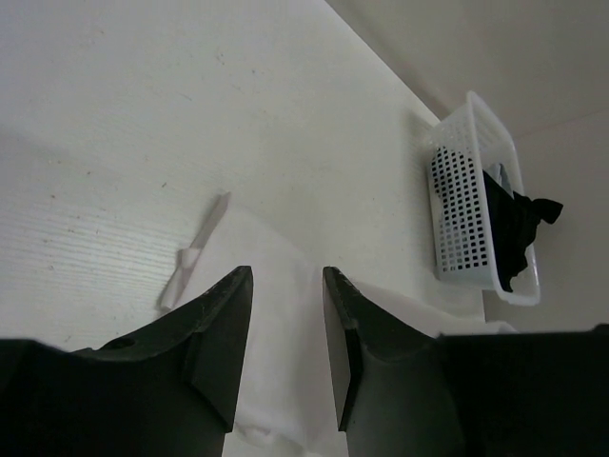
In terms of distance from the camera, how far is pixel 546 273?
743 millimetres

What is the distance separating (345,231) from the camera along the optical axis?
46.1cm

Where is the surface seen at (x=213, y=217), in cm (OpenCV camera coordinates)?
(-7.3, -1.4, 32.2)

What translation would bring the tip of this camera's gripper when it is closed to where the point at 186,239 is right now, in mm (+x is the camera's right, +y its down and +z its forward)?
(-85, -12, 150)

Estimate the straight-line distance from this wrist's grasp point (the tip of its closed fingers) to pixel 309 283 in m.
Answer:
0.248

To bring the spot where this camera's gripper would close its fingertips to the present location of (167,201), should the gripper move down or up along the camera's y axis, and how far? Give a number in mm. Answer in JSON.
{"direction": "up", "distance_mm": 42}

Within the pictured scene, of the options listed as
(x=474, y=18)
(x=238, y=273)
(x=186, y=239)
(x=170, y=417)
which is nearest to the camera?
(x=170, y=417)

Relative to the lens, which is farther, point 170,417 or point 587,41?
point 587,41

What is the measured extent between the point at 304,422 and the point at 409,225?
0.349m

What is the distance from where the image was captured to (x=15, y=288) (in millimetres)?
214

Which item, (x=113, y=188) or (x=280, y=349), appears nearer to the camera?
(x=113, y=188)

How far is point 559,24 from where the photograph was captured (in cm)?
56.4

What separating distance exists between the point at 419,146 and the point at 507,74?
8.11 inches

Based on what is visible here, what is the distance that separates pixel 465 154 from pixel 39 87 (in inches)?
22.24

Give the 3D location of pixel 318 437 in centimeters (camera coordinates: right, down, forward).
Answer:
(2.1, 20.1, 36.3)

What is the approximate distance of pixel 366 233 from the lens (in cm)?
49.3

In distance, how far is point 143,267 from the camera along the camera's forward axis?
0.888 ft

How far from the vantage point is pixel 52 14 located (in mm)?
258

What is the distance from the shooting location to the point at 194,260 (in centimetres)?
30.1

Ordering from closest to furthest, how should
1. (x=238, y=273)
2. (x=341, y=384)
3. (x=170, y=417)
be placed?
(x=170, y=417) → (x=341, y=384) → (x=238, y=273)

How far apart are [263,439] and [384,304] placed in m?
0.242

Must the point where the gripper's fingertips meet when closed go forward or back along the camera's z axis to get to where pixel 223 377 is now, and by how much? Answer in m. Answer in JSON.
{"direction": "back", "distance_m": 0.050}

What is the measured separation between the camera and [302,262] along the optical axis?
39.2cm

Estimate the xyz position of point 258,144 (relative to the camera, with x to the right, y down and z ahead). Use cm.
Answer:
(-4.0, -9.2, 38.0)

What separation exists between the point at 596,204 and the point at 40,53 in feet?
2.915

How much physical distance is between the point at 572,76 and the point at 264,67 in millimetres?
599

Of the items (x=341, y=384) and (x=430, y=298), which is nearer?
(x=341, y=384)
